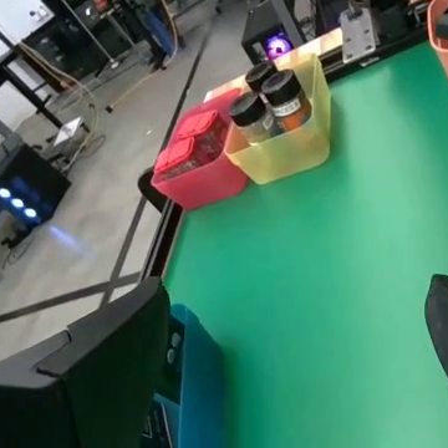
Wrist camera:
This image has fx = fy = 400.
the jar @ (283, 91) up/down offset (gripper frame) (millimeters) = up 45
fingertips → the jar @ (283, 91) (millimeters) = 404
